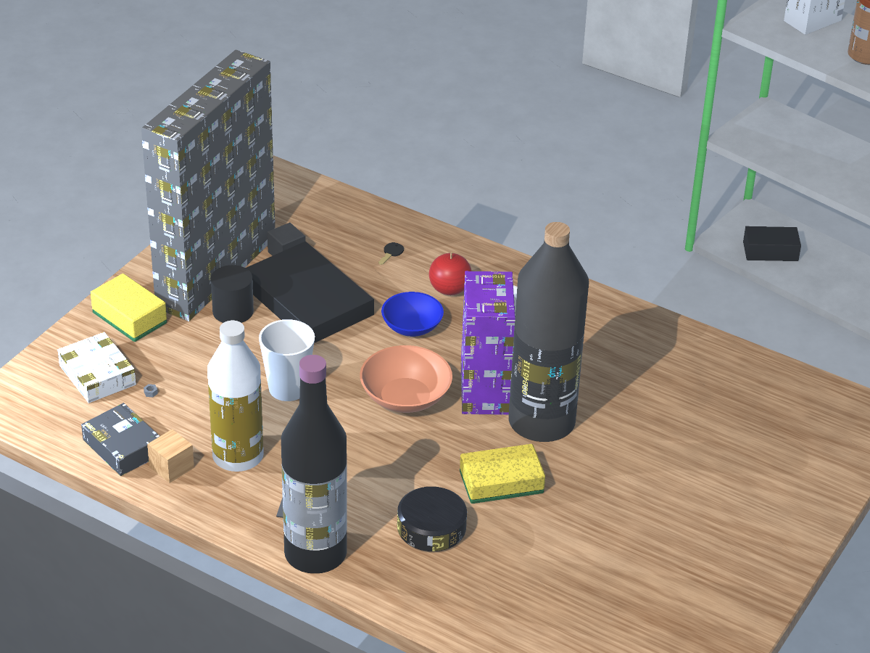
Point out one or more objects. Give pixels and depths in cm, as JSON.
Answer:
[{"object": "cup", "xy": [285, 355], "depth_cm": 261.9}, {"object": "cylinder", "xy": [232, 294], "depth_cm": 276.7}]

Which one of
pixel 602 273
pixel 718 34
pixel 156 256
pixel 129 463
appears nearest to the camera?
pixel 129 463

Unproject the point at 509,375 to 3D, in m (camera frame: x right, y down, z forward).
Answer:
(0.096, 0.063, 2.630)

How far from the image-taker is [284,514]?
2419mm

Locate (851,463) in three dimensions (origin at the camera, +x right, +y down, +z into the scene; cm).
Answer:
(53.5, 17.6, 262.1)

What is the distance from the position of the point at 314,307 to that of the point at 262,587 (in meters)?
0.892

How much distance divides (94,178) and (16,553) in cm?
223.8

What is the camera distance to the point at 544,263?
8.144ft

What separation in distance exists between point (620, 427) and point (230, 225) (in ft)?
1.998

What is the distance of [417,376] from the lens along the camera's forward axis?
8.916 ft

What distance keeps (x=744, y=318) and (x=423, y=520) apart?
70.39 inches

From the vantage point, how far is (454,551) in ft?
8.147

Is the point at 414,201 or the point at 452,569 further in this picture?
the point at 414,201

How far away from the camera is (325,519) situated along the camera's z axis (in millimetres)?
2394

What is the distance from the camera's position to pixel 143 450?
2.571 meters

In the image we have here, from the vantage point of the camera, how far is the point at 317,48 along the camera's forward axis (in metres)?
4.855

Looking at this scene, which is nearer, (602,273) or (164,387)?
(164,387)

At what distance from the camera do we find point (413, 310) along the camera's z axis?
2824mm
